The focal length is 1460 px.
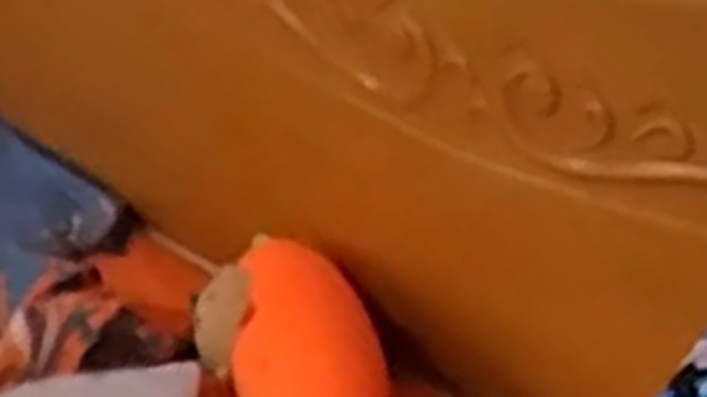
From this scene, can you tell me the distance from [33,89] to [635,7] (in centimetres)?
94.6

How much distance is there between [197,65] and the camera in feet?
5.484

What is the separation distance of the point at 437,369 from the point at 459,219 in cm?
25.2

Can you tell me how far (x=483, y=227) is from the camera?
149.2 centimetres

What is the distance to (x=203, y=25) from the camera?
1624 millimetres

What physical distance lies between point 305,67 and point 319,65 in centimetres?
2.5

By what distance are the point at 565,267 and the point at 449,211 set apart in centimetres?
13.4

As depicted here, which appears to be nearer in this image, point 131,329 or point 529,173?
point 529,173

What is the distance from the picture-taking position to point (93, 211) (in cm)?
185.3

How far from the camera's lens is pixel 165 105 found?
5.774ft

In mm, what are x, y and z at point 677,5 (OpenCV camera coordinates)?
(280, -167, 1243)

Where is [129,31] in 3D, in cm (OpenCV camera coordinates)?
(-26.2, -19.6, 173.5)

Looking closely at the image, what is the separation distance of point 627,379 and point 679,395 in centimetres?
43.1

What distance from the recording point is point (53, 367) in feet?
5.002

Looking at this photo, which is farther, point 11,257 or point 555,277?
point 11,257

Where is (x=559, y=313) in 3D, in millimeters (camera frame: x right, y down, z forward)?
(216, 121, 1520)

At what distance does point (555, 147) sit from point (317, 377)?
314 millimetres

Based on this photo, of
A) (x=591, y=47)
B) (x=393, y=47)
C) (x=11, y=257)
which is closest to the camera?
(x=591, y=47)

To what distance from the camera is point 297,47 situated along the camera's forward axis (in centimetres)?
151.5

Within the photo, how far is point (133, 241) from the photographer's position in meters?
1.850

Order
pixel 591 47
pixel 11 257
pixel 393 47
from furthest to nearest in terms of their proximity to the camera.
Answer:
pixel 11 257, pixel 393 47, pixel 591 47

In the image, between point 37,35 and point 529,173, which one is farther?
point 37,35

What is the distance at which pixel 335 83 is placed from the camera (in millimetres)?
1489
